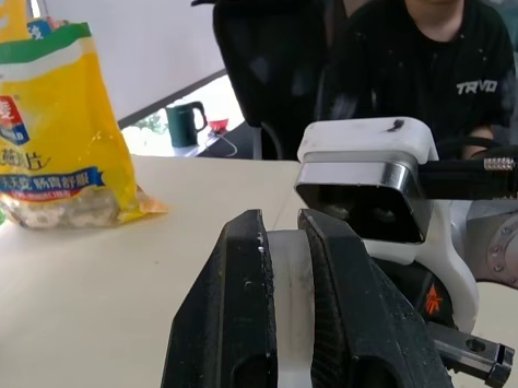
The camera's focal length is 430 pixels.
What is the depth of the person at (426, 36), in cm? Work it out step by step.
Real size ≈ 37.8 cm
Edge pixels: (343, 36), (509, 36)
Apparent size = 509 - 343 = 166 px
Depth = focal length · real size / apparent size = 430 · 37.8 / 166 = 97.9 cm
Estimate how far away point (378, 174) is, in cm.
14.3
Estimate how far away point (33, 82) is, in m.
0.480
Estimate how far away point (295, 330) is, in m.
0.080
